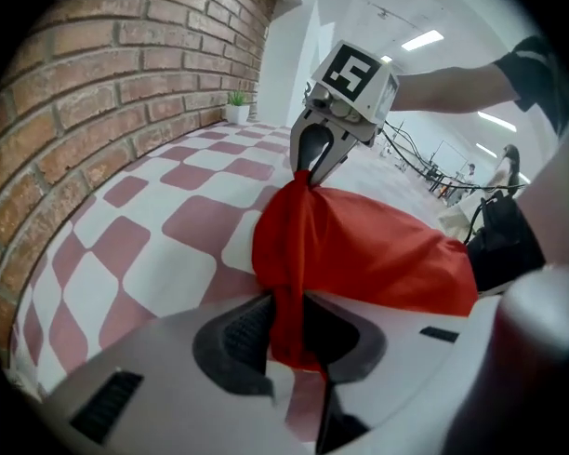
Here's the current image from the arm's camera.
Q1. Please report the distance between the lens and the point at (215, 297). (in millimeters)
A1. 107 millimeters

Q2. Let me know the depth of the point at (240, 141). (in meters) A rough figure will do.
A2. 0.32 meters

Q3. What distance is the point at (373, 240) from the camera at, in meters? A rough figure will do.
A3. 0.16 meters

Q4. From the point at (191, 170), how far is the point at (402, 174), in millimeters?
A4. 760 millimeters

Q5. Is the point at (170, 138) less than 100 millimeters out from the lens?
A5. no

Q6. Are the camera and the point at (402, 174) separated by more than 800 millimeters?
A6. no

